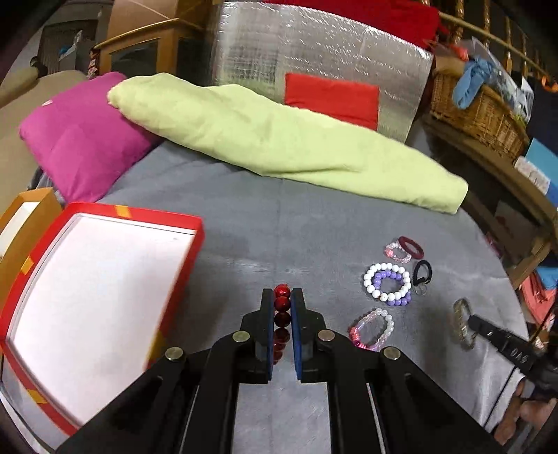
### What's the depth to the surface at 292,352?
Approx. 0.174 m

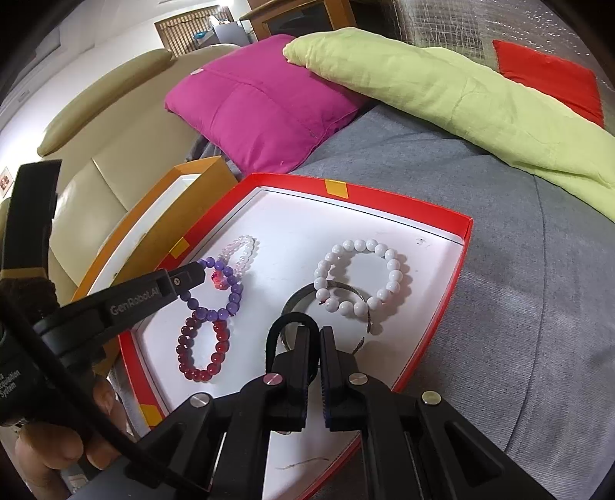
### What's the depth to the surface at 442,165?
Approx. 0.235 m

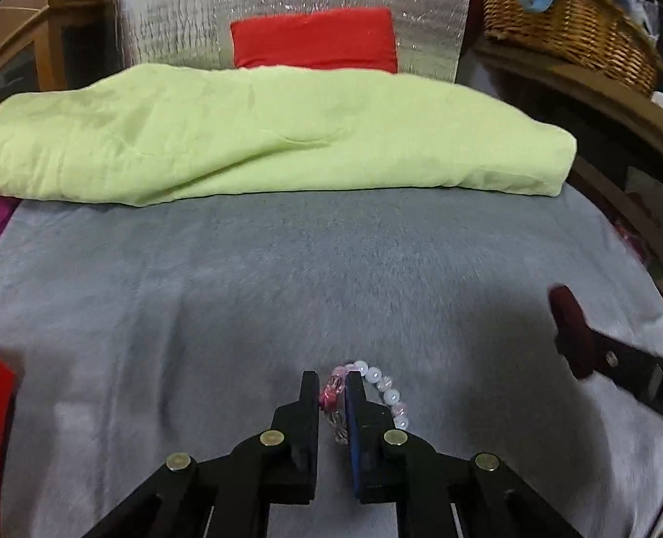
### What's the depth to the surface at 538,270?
Approx. 0.222 m

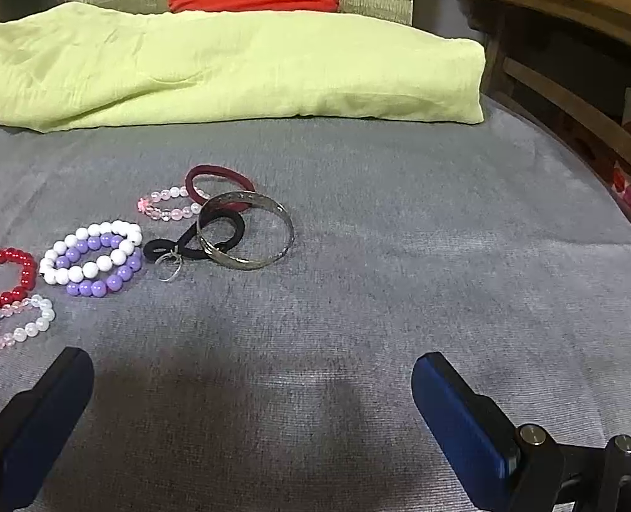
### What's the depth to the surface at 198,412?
Approx. 0.154 m

